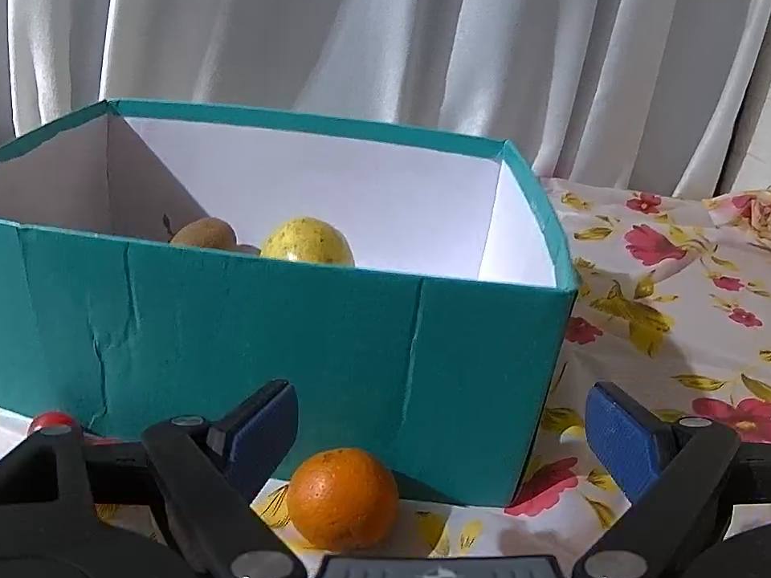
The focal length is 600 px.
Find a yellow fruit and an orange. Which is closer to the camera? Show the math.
Yellow fruit: pixel (303, 238), depth ≈ 32.6 cm
Orange: pixel (344, 499), depth ≈ 19.5 cm
Comparison: 19.5 < 32.6
Closer to the camera: orange
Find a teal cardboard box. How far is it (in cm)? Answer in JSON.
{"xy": [63, 300], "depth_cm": 19.5}
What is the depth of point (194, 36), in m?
0.507
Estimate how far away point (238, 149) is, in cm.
38.2
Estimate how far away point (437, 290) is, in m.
0.196
